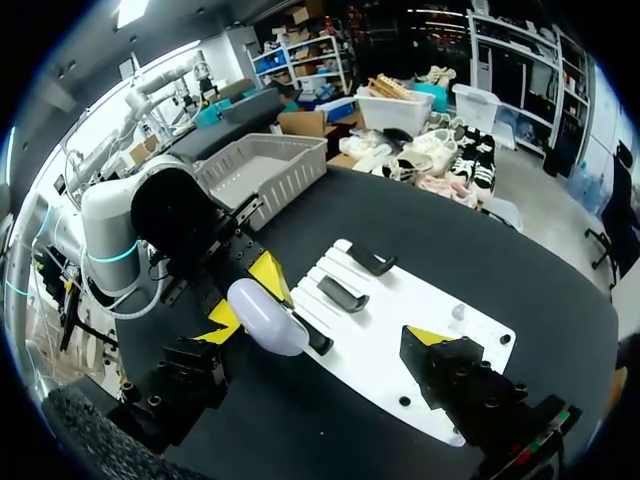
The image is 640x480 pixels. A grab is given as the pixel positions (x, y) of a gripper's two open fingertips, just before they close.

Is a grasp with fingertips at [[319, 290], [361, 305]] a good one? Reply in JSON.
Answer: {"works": false, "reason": "finger_hits_object"}

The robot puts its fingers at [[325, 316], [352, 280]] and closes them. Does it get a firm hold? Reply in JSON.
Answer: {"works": true}

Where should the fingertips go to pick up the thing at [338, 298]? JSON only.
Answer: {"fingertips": [[333, 314], [353, 287]]}

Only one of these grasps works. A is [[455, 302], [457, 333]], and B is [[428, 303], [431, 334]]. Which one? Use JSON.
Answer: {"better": "A", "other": "misses"}

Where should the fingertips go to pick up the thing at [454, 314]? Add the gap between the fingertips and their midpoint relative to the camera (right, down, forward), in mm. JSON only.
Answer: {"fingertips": [[443, 307], [462, 328]], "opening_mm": 37, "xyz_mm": [150, 78, 205]}

